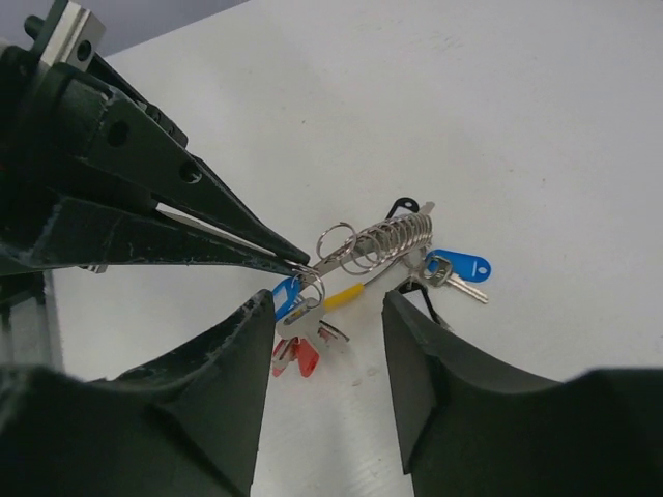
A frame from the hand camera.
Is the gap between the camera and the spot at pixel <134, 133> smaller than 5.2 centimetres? no
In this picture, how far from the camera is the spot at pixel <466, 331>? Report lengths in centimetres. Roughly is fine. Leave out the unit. 28
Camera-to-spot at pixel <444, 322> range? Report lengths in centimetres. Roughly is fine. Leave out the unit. 28
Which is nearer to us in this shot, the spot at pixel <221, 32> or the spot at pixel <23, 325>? spot at pixel <23, 325>
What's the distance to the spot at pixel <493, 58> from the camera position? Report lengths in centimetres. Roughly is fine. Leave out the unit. 44
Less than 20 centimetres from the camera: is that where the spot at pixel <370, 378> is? no
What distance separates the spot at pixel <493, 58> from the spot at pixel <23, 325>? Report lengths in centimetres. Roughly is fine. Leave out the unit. 52
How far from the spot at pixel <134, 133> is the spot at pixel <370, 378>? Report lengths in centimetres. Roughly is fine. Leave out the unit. 21
